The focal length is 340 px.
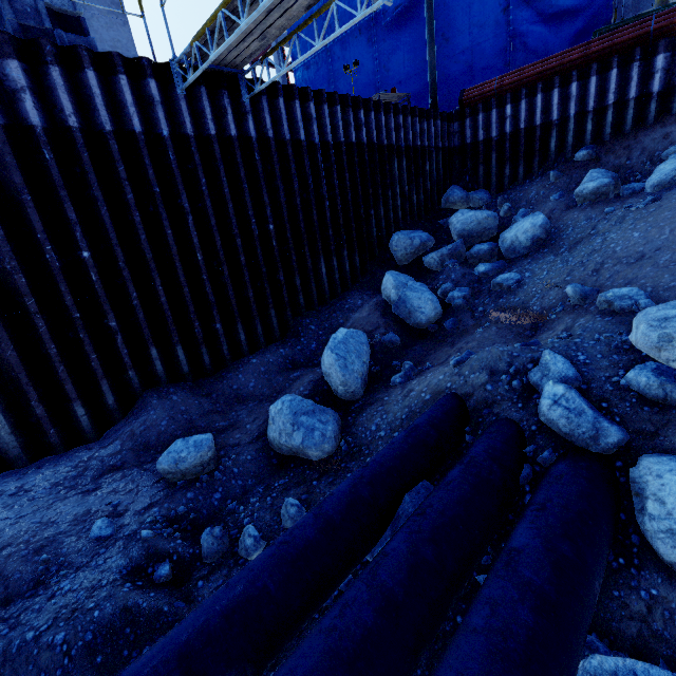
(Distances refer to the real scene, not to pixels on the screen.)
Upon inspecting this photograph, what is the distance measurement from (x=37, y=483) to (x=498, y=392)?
726 centimetres

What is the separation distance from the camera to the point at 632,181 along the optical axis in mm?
9531

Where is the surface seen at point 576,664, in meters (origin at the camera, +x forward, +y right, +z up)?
(2.21, 1.56, -2.13)

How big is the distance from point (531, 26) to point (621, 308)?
18.0 metres

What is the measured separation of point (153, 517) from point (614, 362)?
658 cm

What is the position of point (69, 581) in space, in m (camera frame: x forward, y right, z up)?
(4.08, -3.24, -2.94)

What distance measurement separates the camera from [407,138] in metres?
11.9

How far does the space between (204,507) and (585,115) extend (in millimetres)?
15121

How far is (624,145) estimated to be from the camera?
33.4ft

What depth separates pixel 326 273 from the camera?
1026 centimetres

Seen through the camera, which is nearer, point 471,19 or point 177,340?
point 177,340

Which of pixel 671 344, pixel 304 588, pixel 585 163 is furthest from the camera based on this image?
pixel 585 163

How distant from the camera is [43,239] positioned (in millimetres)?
5629

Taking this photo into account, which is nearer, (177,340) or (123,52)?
(177,340)

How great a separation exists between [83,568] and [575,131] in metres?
16.2

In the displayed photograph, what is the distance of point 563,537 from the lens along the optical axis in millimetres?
2758

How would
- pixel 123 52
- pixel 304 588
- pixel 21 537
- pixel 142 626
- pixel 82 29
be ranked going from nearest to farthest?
pixel 304 588 → pixel 142 626 → pixel 21 537 → pixel 82 29 → pixel 123 52

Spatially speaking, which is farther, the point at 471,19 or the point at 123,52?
the point at 123,52

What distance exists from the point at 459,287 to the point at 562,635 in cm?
772

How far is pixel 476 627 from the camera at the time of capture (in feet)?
7.54

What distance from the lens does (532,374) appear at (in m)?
4.49

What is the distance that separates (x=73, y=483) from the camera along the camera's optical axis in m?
5.57

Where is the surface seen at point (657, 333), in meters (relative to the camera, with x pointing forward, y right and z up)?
(3.29, 3.11, 0.05)
